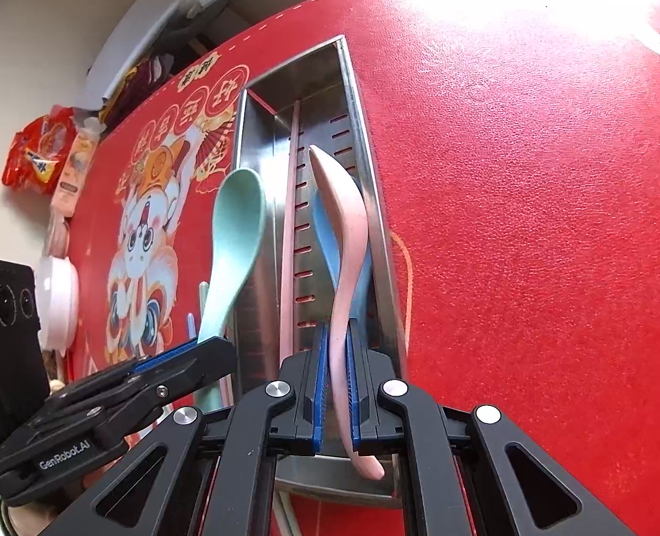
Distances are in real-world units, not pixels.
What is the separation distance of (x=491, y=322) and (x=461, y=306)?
1.8 cm

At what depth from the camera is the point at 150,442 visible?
0.053 metres

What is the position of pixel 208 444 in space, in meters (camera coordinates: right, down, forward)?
(-0.032, 0.046, 0.062)

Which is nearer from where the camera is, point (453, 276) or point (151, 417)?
point (151, 417)

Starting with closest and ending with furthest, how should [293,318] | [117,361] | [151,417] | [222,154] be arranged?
[151,417] → [293,318] → [222,154] → [117,361]

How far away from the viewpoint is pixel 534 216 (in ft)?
0.425

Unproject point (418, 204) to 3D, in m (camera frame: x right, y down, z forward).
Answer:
(0.051, -0.037, 0.163)

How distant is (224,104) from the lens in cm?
28.6

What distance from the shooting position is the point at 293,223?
0.659ft

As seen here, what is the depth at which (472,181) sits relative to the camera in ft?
0.489

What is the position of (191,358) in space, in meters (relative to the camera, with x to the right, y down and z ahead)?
(-0.062, 0.040, 0.117)

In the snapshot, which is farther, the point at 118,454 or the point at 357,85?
the point at 357,85

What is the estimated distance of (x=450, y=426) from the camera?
2.63 inches

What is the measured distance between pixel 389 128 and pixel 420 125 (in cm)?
2.2

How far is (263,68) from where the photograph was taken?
268 mm

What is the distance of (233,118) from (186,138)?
0.293 ft

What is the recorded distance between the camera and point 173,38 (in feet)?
2.053

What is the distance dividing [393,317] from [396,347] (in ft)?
0.041

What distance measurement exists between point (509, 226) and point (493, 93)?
0.309ft

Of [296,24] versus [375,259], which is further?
[296,24]

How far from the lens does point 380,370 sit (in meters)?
0.088

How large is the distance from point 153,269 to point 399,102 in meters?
0.293

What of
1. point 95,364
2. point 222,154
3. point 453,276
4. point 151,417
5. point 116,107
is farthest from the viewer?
point 116,107
